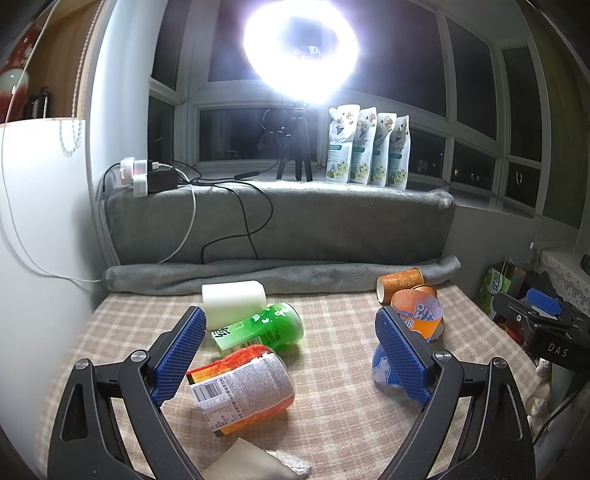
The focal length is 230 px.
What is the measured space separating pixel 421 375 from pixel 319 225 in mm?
397

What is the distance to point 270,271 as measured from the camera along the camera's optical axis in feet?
1.42

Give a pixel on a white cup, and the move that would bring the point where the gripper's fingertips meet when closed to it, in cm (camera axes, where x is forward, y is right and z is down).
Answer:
(233, 302), offset (18.8, -8.4, 4.9)

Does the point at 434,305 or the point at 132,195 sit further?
the point at 132,195

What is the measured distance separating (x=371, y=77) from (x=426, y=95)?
0.41 m

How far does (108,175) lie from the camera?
40.9cm

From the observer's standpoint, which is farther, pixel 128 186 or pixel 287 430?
pixel 128 186

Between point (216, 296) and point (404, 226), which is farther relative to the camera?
point (404, 226)

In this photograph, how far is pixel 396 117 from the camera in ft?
1.69

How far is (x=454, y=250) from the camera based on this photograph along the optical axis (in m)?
0.52

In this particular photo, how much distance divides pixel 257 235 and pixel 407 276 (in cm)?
30.5

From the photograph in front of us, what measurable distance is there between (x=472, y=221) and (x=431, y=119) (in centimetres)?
99.2

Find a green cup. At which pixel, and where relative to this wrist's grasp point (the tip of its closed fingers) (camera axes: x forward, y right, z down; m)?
(264, 326), offset (0.151, -0.035, 0.071)

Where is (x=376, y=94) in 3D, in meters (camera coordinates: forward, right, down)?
(1.021, 0.488, -0.860)

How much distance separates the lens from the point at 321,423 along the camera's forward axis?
0.20 meters

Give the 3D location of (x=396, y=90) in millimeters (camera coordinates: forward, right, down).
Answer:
(1011, 626, -919)

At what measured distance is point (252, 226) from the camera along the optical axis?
432 mm

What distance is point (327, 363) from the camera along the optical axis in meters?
0.29

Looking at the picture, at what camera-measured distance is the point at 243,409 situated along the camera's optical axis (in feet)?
0.55

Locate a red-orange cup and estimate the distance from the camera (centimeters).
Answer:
[241,387], 17.6 centimeters
